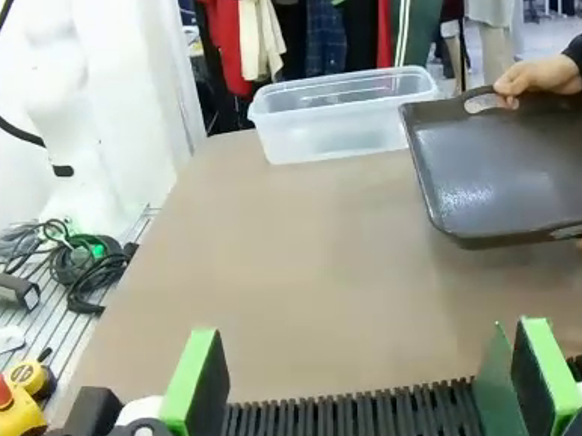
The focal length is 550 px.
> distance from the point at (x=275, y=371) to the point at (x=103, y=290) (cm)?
approximately 57 cm
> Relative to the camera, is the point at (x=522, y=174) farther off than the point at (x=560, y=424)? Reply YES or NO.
YES
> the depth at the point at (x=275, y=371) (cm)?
approximately 50 cm
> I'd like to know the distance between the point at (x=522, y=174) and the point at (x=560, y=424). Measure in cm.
approximately 53 cm
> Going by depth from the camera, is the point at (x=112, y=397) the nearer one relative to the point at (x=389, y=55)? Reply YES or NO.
YES
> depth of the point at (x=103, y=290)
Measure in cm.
approximately 97 cm
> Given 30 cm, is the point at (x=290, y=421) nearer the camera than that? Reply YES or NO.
NO
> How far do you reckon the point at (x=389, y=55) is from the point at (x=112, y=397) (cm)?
approximately 176 cm
